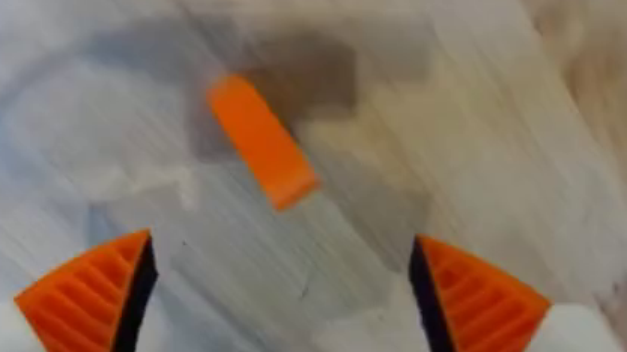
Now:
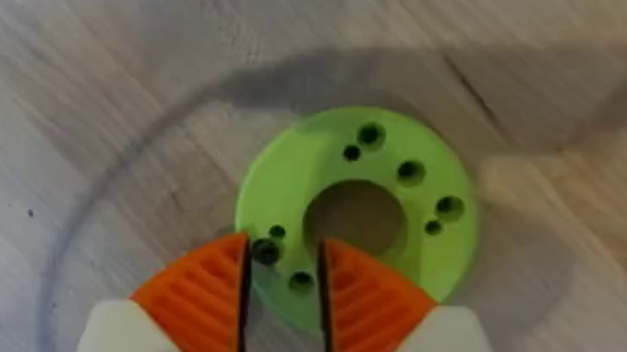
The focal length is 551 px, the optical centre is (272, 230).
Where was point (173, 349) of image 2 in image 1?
moved
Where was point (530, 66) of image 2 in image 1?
out of view
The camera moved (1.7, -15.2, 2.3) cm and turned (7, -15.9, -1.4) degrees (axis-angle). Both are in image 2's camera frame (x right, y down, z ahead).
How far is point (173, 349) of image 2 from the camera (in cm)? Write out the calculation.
Match in image 1: it moved, so can't triangulate
Depth ≈ 15.0 cm
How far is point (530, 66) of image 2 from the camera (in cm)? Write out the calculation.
Match in image 1: out of view, so can't triangulate
Depth ≈ 19.9 cm
